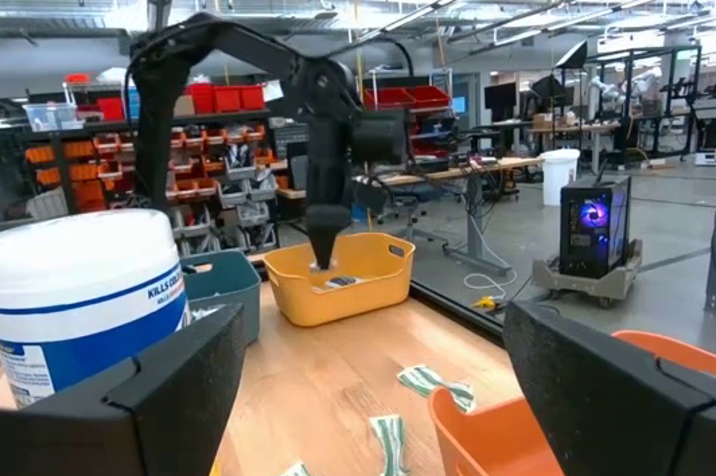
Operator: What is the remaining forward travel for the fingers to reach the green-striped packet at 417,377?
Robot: 26.9 centimeters forward.
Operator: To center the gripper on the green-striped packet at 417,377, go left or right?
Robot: Pretty sure it's right.
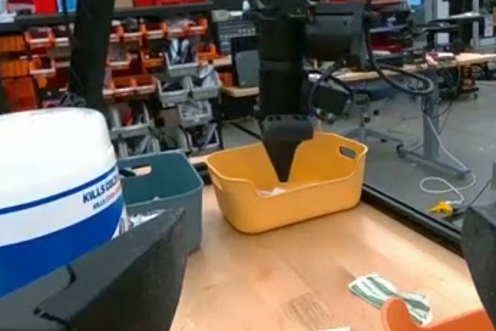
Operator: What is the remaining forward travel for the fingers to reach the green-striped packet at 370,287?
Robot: 26.9 centimeters forward.
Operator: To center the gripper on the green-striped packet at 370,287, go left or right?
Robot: Pretty sure it's right.
